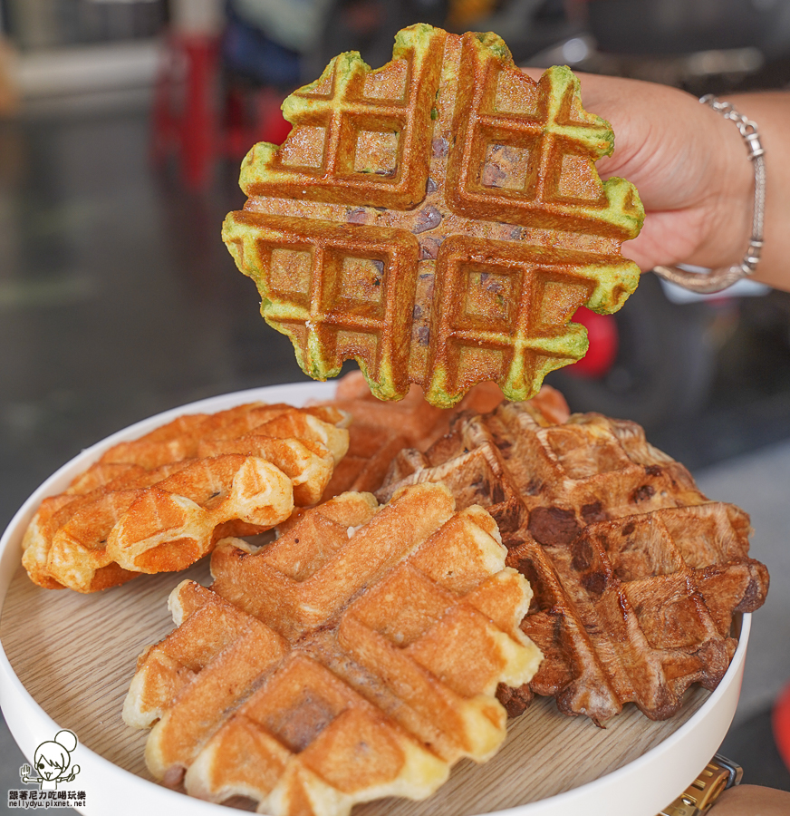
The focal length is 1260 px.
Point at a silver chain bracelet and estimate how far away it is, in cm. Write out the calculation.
Pixel: (756, 240)
Endpoints: (711, 293), (751, 121)
Size in pixels = √((751 - 711)² + (293 - 121)²) = 177 px
True size ≈ 5.8 cm
Depth = focal length × true size / size in pixels = 1260 × 5.8 / 177 = 41.3 cm
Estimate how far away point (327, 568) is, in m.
0.31
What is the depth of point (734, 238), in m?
0.42
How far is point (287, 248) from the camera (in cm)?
31.6
